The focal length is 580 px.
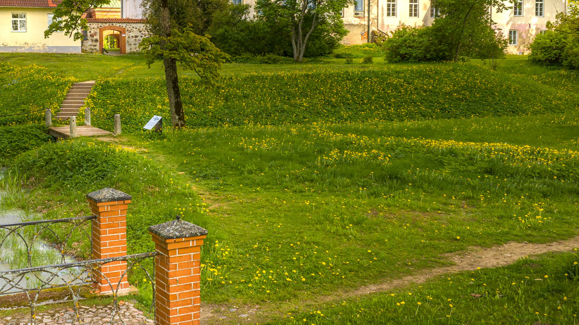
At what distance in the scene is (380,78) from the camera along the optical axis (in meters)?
29.8

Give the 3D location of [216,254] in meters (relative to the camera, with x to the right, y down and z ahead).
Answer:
(-1.16, 1.43, 9.15)

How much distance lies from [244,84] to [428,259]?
18639mm

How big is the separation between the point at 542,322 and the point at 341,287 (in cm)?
242

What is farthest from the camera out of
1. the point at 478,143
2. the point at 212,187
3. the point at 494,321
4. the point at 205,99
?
the point at 205,99

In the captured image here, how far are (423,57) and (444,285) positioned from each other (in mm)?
31812

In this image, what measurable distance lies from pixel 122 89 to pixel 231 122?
573 centimetres

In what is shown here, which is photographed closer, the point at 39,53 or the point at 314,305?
the point at 314,305

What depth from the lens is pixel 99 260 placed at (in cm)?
523

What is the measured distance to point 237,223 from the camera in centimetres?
1109

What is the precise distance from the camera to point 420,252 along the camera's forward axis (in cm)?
969

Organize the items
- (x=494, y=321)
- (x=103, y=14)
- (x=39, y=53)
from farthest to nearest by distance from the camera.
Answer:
(x=103, y=14), (x=39, y=53), (x=494, y=321)

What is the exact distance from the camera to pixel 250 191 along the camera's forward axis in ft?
44.3

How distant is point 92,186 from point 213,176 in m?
3.07

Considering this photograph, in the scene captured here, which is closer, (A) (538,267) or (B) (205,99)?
(A) (538,267)

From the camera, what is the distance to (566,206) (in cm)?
1247

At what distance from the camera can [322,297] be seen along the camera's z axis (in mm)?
7860

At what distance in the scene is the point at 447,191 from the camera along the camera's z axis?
44.6ft

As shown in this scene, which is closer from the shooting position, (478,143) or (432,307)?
(432,307)

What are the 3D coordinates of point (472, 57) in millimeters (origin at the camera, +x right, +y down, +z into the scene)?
(11932, -7090, 40870)

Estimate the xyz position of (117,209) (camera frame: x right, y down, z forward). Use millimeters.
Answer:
(-2134, 597, 7068)

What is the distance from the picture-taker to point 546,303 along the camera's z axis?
7.25 m

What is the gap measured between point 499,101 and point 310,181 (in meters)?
17.4
